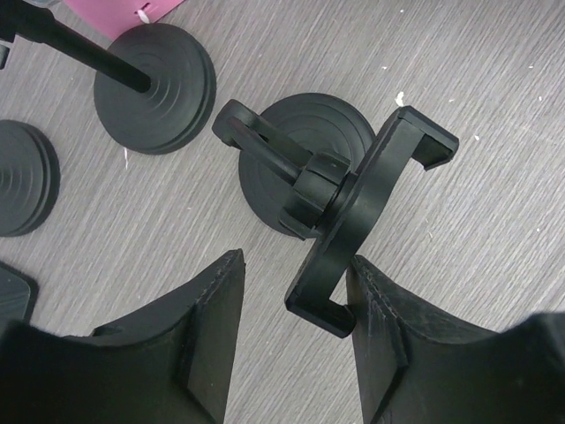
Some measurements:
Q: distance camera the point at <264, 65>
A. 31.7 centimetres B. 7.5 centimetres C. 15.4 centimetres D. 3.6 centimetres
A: A. 31.7 centimetres
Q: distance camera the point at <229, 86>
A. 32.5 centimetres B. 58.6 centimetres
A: A. 32.5 centimetres
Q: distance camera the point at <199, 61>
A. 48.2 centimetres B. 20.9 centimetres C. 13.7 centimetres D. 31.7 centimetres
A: D. 31.7 centimetres
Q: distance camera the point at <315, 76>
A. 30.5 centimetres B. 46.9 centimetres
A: A. 30.5 centimetres
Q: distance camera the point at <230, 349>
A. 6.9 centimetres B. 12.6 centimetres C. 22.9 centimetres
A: B. 12.6 centimetres
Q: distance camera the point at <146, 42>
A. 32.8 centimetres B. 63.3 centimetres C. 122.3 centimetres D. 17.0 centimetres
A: A. 32.8 centimetres
